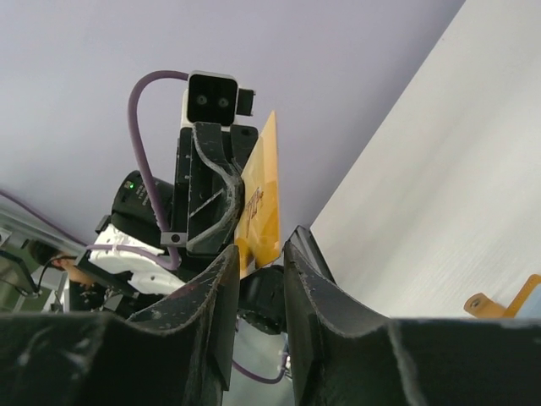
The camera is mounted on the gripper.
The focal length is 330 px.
Q: Depth estimate for point (410, 43), please. [centimetres]
A: I'd say 69.3 cm.
Q: Tell me how far into the scene point (417, 116) sits, measured from the camera. [centimetres]
A: I'd say 57.7 cm.
Q: Estimate the camera's range to point (175, 145). [centimetres]
A: Close to 71.9 cm.
